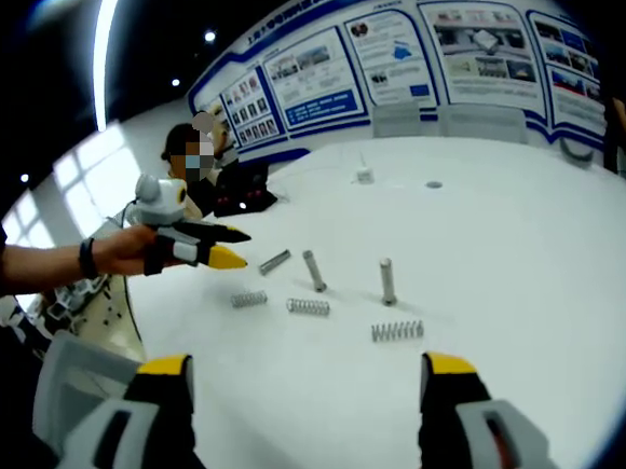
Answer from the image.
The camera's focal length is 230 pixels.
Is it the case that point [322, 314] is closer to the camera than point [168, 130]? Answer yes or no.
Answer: Yes
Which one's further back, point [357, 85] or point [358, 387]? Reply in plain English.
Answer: Seen from the camera, of point [357, 85] and point [358, 387] the further one is point [357, 85].
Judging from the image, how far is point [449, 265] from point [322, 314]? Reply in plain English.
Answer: The direct distance between point [449, 265] and point [322, 314] works out to 17.0 cm.
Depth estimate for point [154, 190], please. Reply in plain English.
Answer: Looking through the camera, point [154, 190] is about 24.5 cm away.
